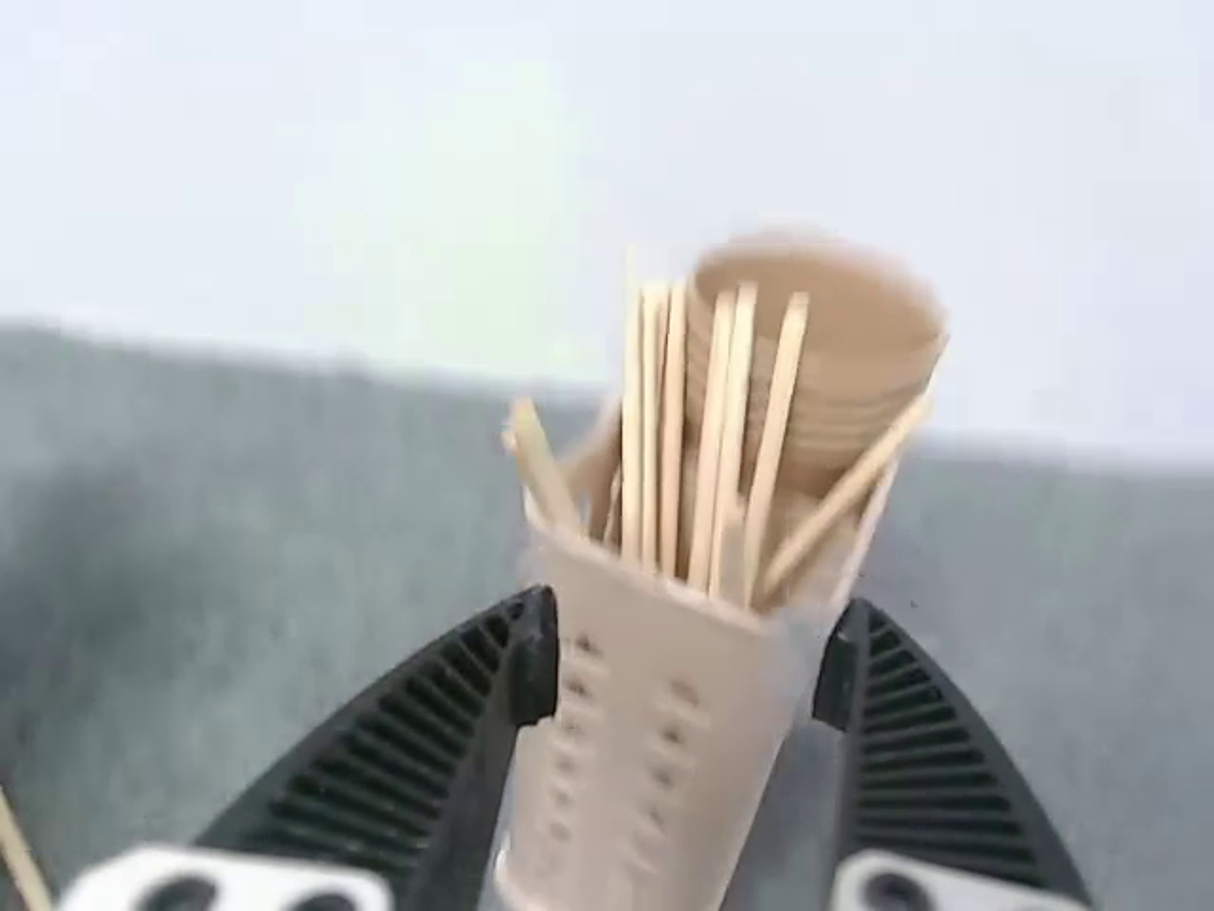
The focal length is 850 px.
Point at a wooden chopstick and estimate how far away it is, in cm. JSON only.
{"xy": [845, 494], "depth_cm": 23.2}
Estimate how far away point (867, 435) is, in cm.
23.1
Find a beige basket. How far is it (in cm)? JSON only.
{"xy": [685, 687], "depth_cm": 19.5}
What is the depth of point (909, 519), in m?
0.475
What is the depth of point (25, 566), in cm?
36.4
